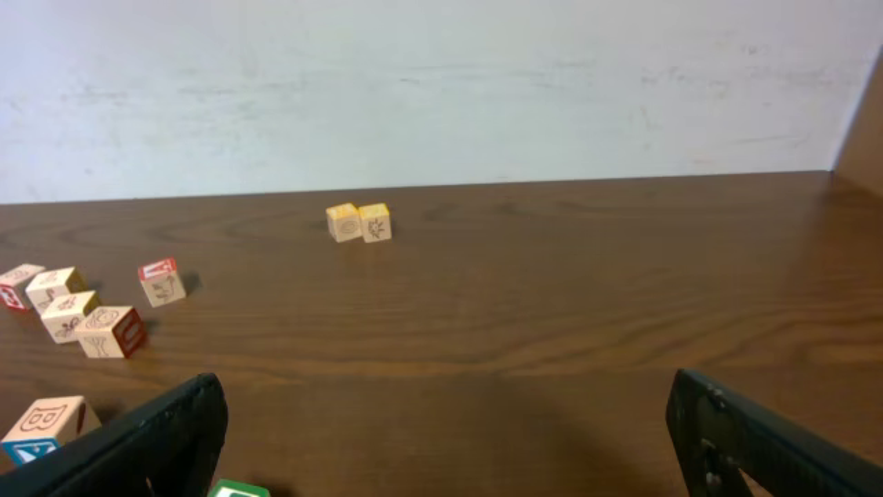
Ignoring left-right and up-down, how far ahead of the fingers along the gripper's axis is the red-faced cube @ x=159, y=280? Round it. 28 centimetres
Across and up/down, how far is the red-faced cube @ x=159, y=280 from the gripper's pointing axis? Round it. Left 25 centimetres, down 12 centimetres
